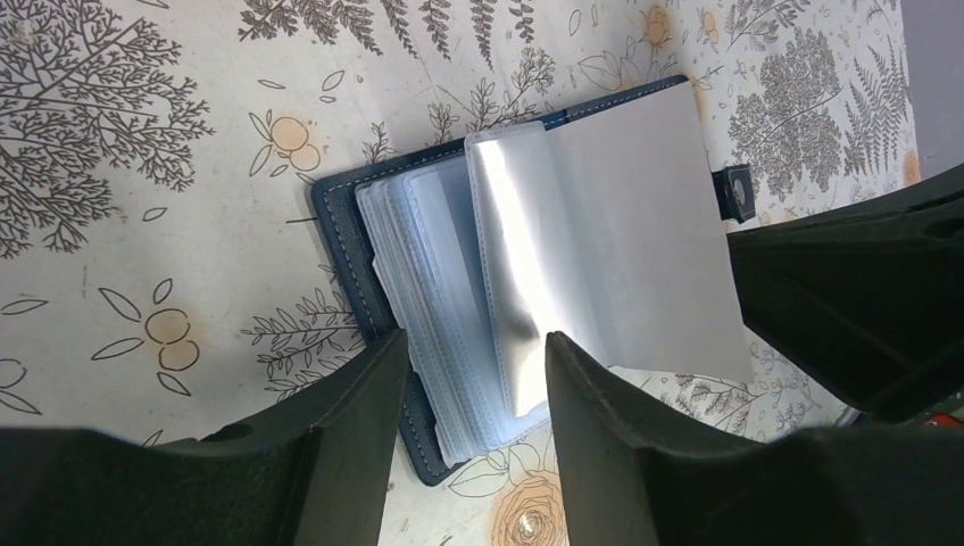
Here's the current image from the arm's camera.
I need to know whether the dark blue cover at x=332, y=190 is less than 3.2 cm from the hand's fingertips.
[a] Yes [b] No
b
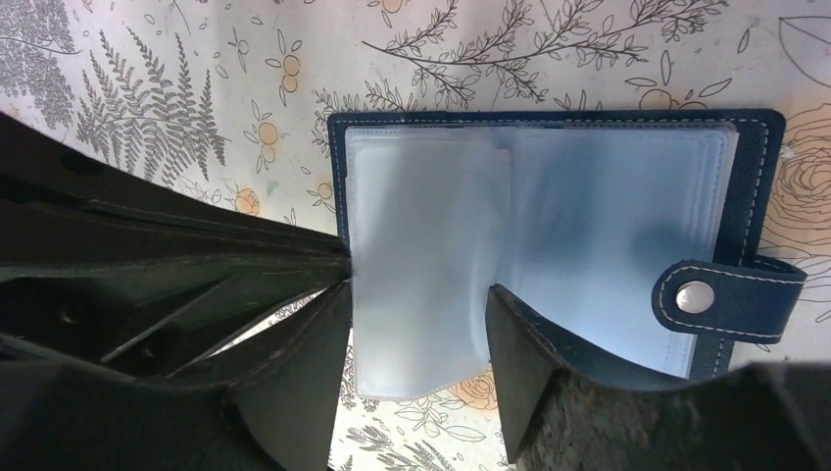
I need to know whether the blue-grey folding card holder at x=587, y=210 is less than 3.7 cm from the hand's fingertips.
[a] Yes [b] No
b
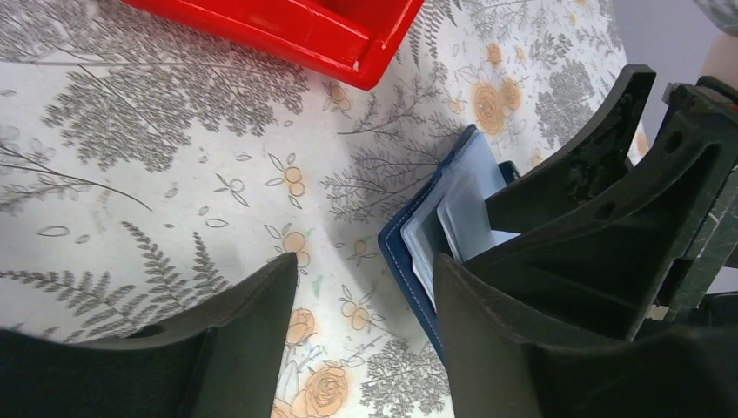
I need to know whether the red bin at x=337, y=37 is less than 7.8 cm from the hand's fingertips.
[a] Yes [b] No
b
